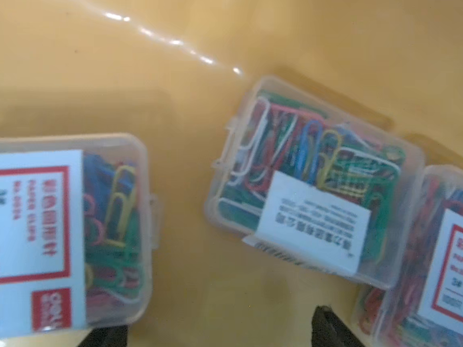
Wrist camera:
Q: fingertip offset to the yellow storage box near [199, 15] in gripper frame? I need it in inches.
Head 0.3 inches left, 3.6 inches up and 1.8 inches forward.
